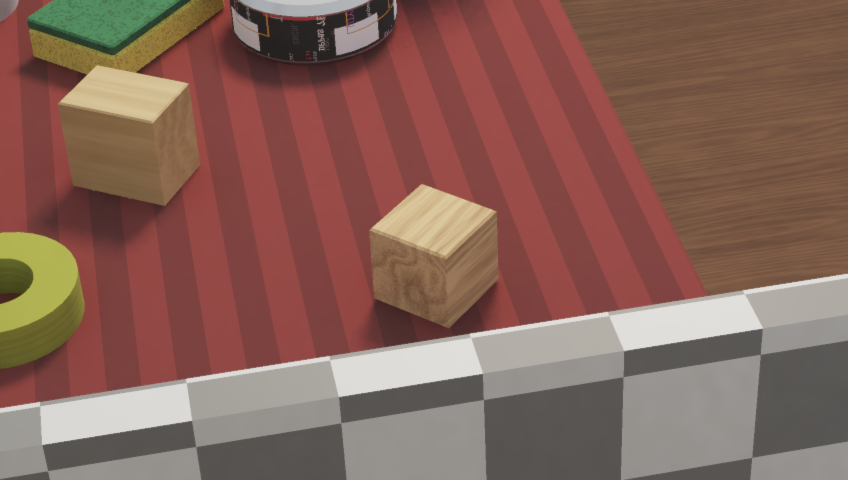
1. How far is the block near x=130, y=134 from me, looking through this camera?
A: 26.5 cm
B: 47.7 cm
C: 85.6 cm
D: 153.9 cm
C
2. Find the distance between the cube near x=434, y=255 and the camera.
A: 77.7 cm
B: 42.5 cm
A
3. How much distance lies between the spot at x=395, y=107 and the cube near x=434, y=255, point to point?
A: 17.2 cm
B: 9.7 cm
A
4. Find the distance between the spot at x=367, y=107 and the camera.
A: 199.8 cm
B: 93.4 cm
B
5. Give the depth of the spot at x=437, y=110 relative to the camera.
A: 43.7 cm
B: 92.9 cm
B
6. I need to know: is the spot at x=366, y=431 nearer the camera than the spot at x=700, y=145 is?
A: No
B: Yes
B
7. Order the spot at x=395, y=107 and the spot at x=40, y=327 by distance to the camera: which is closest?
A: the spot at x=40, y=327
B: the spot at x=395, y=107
A
